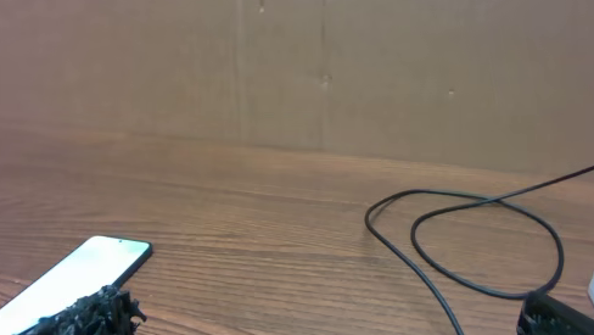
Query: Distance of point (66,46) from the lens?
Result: 741 millimetres.
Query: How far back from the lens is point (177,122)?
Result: 725 millimetres.
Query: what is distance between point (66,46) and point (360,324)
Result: 717 millimetres.
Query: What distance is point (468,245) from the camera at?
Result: 410 millimetres.
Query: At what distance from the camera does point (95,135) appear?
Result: 754 millimetres.
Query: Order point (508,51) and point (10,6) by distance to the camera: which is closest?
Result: Point (508,51).
